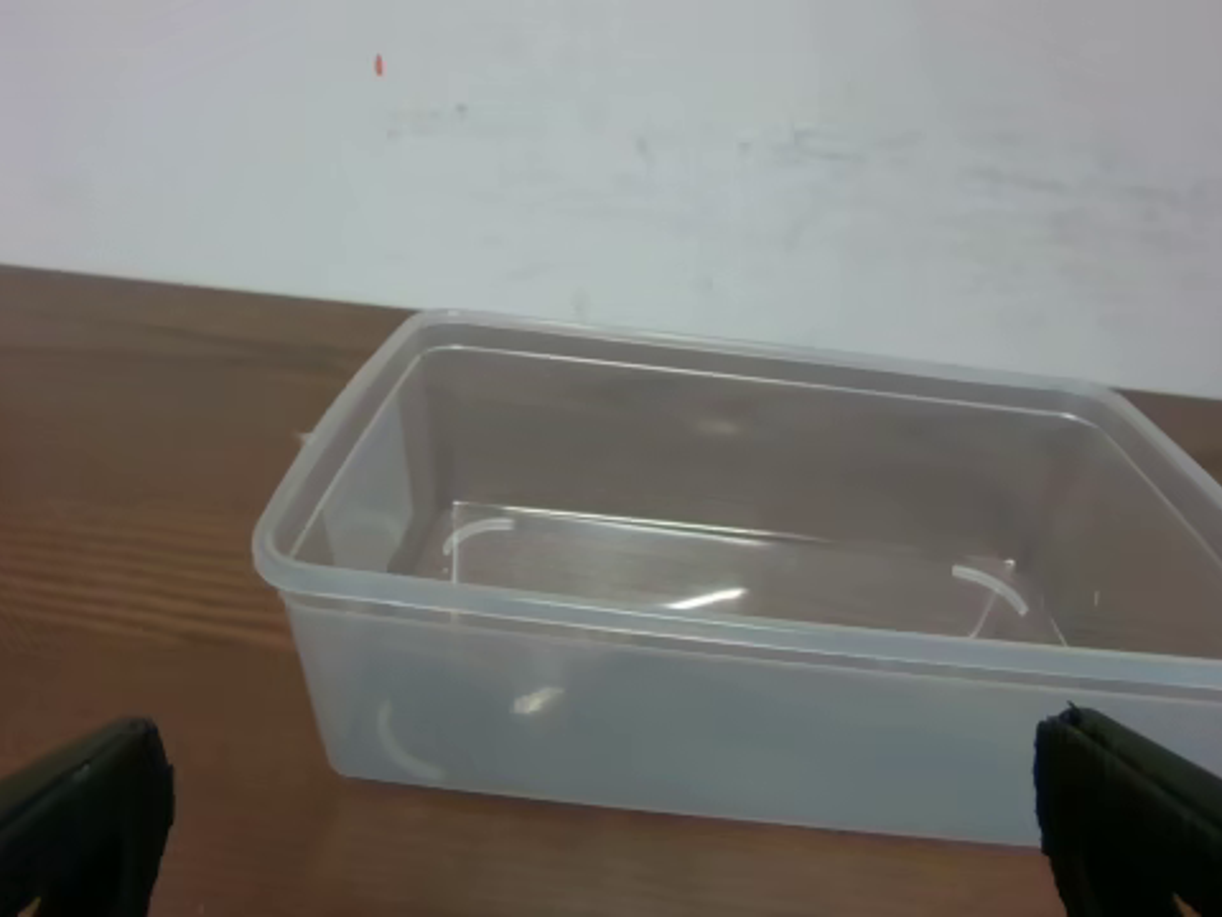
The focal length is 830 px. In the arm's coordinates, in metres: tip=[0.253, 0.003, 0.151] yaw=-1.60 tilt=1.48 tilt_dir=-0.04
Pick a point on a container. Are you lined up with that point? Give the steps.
Container: pixel (808, 574)
Going straight down, the gripper lands: below the image
Error right in the image ~ 0.100 m
Error up in the image ~ 0.245 m
Image right, in the arm's axes = (cos(yaw), sin(yaw)) = (cos(-1.60), sin(-1.60)) = (-0.029, -1.000)
Image up, in the arm's axes = (-sin(yaw), cos(yaw)) = (1.000, -0.029)
Move = error right * image right + error up * image up = 0.100 * (-0.029, -1.000) + 0.245 * (1.000, -0.029) = (0.242, -0.107) m
Goal = tip + move = (0.253, 0.003) + (0.242, -0.107) = (0.495, -0.104) m
Distance to move = sqrt(0.242**2 + (-0.107)**2) = 0.265 m
Lined up (within 0.02 m)? 0.265 >= 0.02, so no
